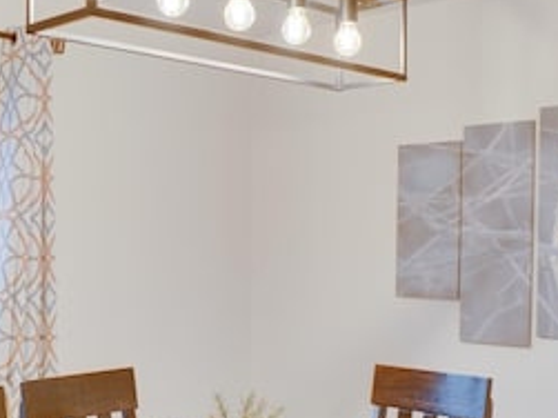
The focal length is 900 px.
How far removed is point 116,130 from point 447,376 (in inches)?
76.1

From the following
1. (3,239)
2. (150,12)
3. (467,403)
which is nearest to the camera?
(467,403)

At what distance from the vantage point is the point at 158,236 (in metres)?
4.11

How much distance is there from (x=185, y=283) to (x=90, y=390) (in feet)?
5.59

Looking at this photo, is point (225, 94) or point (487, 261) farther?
point (225, 94)

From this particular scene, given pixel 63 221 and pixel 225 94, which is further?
pixel 225 94

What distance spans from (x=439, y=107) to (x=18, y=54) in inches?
69.0

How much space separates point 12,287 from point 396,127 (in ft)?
5.94

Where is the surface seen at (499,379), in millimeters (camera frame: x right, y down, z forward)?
(870, 685, 3694)

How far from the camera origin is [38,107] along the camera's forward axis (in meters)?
3.39

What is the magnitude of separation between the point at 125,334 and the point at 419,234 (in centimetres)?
135

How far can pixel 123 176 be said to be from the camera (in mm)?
3954

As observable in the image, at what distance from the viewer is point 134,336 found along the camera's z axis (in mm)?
3972

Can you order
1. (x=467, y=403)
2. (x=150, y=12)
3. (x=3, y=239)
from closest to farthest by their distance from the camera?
(x=467, y=403) → (x=3, y=239) → (x=150, y=12)

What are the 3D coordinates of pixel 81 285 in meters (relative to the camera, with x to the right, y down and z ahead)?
(-0.84, 0.32, 3.73)

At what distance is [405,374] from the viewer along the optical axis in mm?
2750

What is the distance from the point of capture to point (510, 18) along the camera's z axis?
3.74 metres

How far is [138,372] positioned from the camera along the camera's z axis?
13.0 ft

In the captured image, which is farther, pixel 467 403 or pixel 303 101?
pixel 303 101

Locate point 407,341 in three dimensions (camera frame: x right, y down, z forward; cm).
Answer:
(55, 57, 394)

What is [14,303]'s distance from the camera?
3284mm

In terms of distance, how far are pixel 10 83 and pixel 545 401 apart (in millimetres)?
2391

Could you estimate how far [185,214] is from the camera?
425 cm
